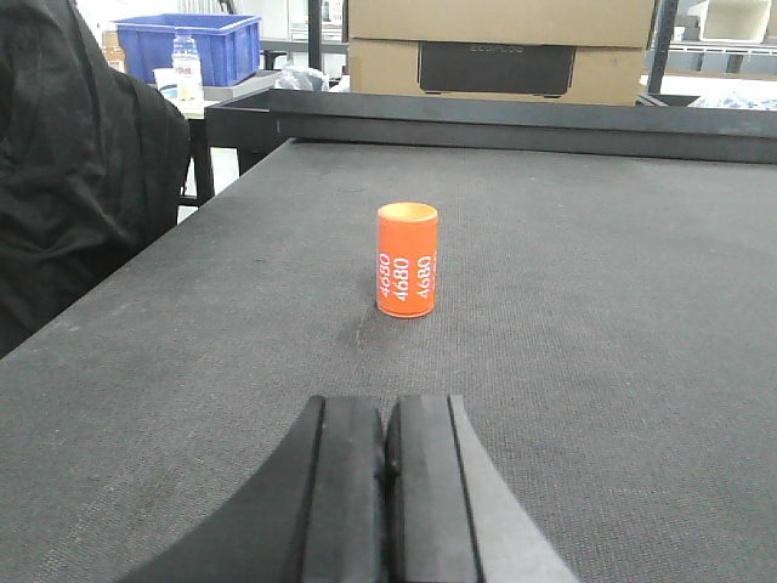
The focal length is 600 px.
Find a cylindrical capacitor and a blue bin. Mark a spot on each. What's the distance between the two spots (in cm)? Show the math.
Cylindrical capacitor: pixel (408, 259), depth ≈ 43.5 cm
Blue bin: pixel (231, 46), depth ≈ 143.0 cm
Difference across the image ≈ 63.4 cm
Depth difference = 143.0 - 43.5 = 99.5 cm
Distance = sqrt(difference across the image^2 + depth difference^2) = sqrt(63.4^2 + 99.5^2) = 118.0 cm
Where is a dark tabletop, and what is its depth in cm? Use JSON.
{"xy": [631, 364], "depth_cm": 41.2}
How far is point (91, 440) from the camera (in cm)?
32.9
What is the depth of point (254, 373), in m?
0.390
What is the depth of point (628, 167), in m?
0.877
